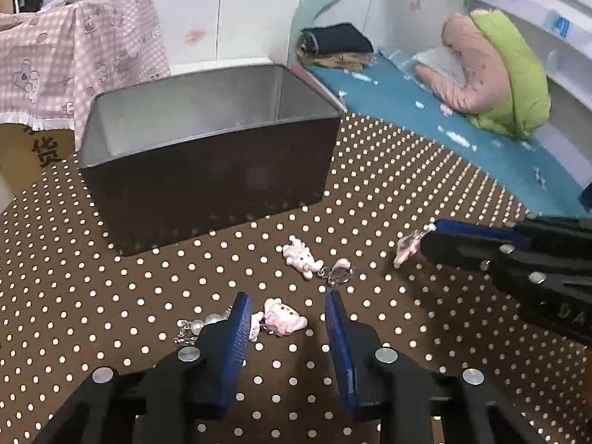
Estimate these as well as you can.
[request] What's the actual width across the pink charm at (281,318) (centimetres)?
[reply] 2.0 cm
[request] How far are the pink charm at (281,318) and the dark box at (186,156) from each other?
[1] 9.0 cm [2] 17.4 cm
[reply] 1
[request] Can you tell how far the dark box at (186,156) is from the camera?
[1] 28.3 cm [2] 12.9 cm [3] 62.1 cm
[reply] 2
[request] Let me know the depth of the pink charm at (281,318).
[1] 13.8 cm [2] 7.6 cm [3] 25.4 cm [4] 4.1 cm
[reply] 1
[request] Camera-to-pink checked cloth at (78,59) range?
[1] 85.1 cm [2] 46.0 cm [3] 157.4 cm
[reply] 2
